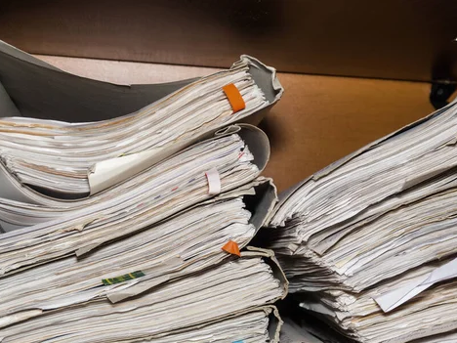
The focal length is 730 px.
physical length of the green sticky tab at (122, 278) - 3.0 cm
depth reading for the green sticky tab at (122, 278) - 52.7 cm
